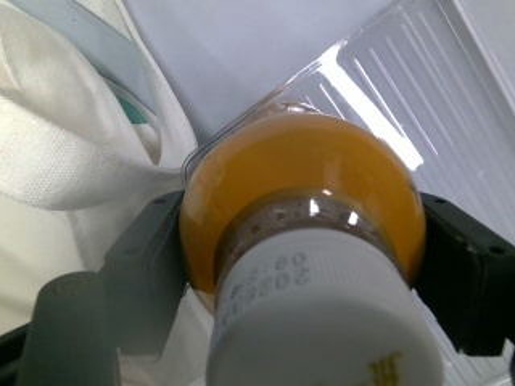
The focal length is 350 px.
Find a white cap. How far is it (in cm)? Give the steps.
Location: (319, 325)
Endpoints: (218, 307), (416, 307)
Apparent size = 416 − 218 = 198 px
Actual size ≈ 3.1 cm
Depth = focal length × actual size ÷ apparent size = 350 × 3.1 ÷ 198 = 5.5 cm
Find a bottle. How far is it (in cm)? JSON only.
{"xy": [303, 222], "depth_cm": 6.7}
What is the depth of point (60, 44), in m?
0.142
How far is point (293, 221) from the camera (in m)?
0.067
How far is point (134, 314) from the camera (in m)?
0.071
